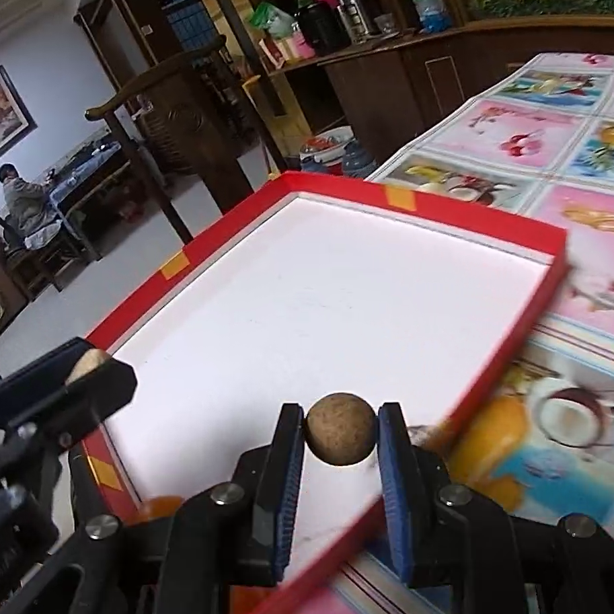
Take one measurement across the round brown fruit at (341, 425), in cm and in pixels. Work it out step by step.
Real size ≈ 2.1 cm
Opposite edges: (341, 393), (341, 467)
Apparent size = 467 − 393 = 74 px
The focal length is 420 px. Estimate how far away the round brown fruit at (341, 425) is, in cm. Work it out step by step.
Depth = focal length × real size ÷ apparent size = 420 × 2.1 ÷ 74 = 11.9 cm
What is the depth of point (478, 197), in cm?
29.8
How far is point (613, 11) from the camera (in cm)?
74.5
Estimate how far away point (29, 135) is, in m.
3.454
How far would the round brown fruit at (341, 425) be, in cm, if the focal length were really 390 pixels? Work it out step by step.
Depth = focal length × real size ÷ apparent size = 390 × 2.1 ÷ 74 = 11.1 cm
